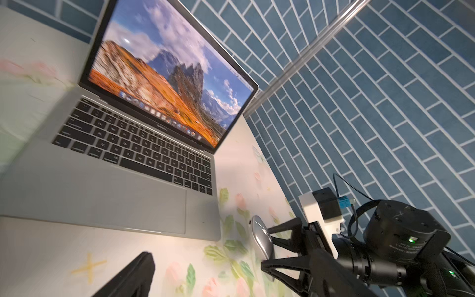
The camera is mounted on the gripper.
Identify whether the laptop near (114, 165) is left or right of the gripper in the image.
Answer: Left
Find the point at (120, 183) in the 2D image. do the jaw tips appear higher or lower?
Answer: Lower
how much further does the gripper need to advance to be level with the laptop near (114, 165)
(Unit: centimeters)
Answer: 17.0 cm
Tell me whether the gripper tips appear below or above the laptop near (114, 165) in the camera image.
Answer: Below
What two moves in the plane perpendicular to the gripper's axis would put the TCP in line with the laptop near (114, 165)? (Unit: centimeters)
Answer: Left by 18.6 cm and down by 3.9 cm
